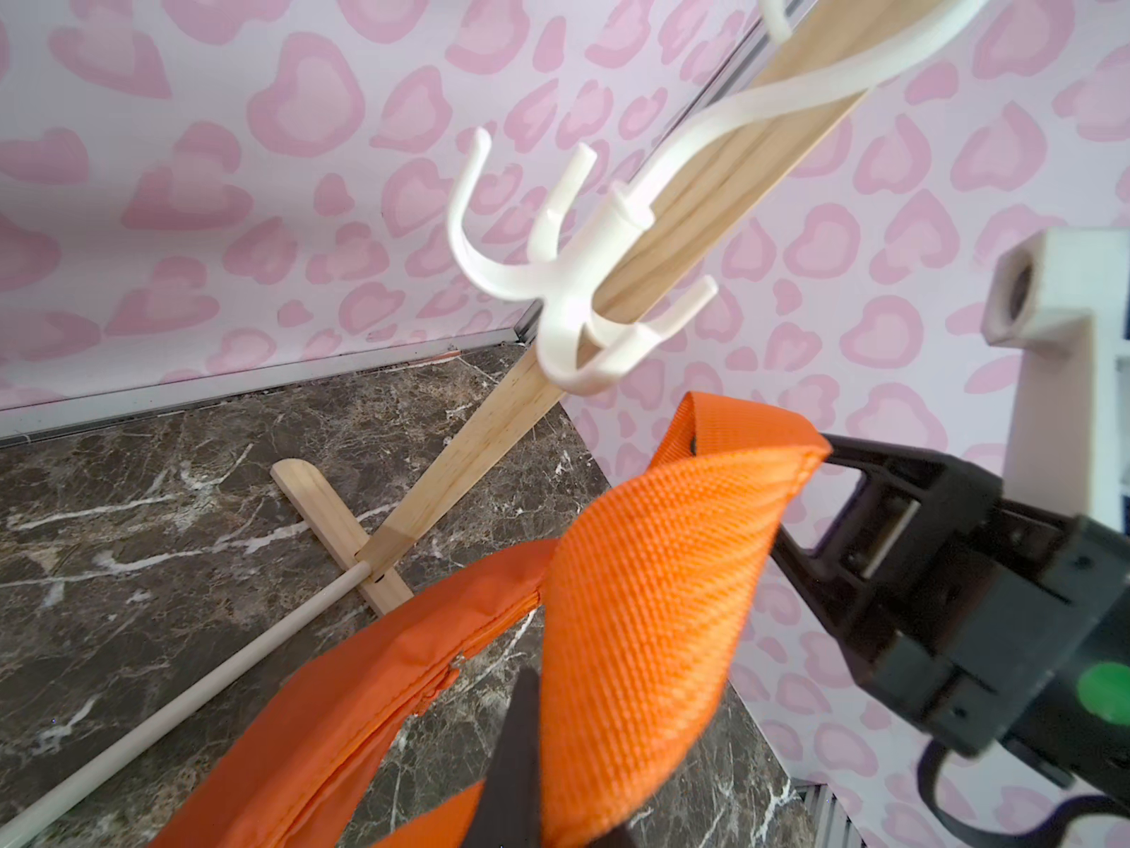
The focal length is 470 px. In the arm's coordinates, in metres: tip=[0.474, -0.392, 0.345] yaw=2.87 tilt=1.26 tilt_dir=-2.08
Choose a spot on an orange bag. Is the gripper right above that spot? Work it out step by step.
Orange bag: at (624, 722)
Going straight down, the gripper lands at: (546, 691)
Offset right in the image ≈ -0.008 m (measured in the arm's xy plane; from this camera angle, the point appears right of the landing spot)
Offset up in the image ≈ -0.011 m
Image right, in the arm's axes = (cos(yaw), sin(yaw)) = (cos(2.87), sin(2.87)) = (-0.963, 0.268)
Image up, in the arm's axes = (-sin(yaw), cos(yaw)) = (-0.268, -0.963)
Move = offset right × image right + offset up × image up = -0.008 × (-0.963, 0.268) + (-0.011) × (-0.268, -0.963) = (0.011, 0.008) m
Goal = tip + move = (0.474, -0.392) + (0.011, 0.008) = (0.485, -0.384) m
Length of the move = √(0.011² + 0.008²) = 0.014 m
Lined up (within 0.02 m)? 0.014 < 0.02, so yes
